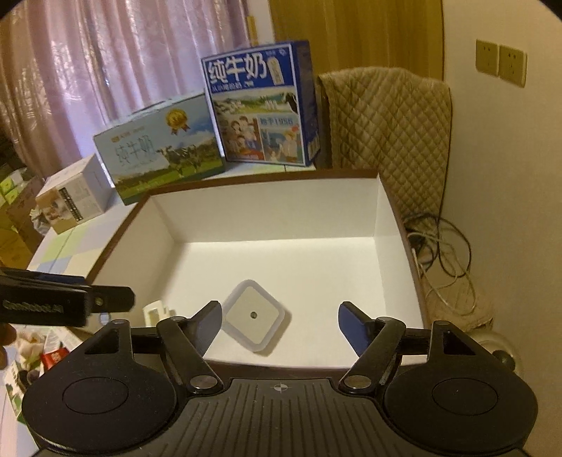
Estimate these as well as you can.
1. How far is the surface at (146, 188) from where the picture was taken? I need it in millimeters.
Depth: 561 mm.
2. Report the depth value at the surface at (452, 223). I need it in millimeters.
Depth: 739 mm.
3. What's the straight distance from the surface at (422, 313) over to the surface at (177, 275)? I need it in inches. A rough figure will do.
13 in or so.
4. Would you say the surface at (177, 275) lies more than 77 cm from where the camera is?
no
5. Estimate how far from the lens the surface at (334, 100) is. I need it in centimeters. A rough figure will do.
The camera is 55 cm from the surface at (334, 100).
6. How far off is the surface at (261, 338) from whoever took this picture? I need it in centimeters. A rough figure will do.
Its depth is about 27 cm.
